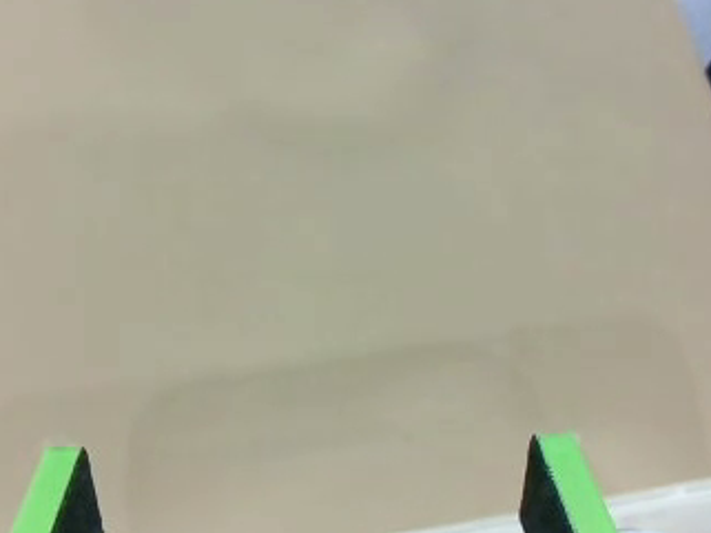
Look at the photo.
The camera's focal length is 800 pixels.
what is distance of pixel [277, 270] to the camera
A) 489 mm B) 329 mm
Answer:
A
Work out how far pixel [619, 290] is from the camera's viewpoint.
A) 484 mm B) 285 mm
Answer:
A
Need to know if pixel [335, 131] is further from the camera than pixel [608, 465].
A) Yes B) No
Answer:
A
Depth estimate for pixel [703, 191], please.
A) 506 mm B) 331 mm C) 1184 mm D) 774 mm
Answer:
A
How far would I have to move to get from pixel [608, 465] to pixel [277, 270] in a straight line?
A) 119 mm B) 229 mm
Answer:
B
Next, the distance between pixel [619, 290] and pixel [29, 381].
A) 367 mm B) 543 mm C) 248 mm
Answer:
A
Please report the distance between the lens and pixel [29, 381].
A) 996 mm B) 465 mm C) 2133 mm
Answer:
B
